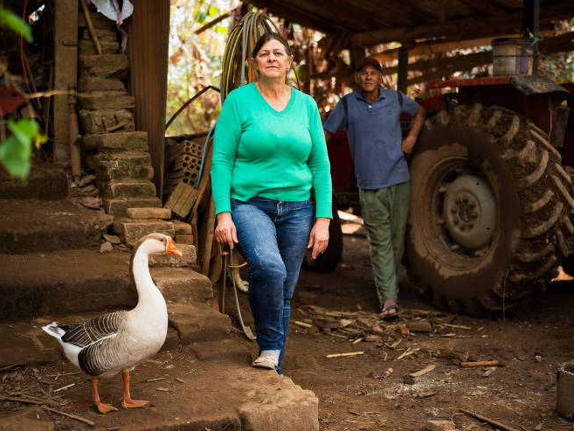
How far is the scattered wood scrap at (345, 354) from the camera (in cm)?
461.7
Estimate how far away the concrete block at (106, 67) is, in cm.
517.6
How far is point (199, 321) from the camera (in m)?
3.725
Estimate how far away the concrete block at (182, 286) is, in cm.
411.3
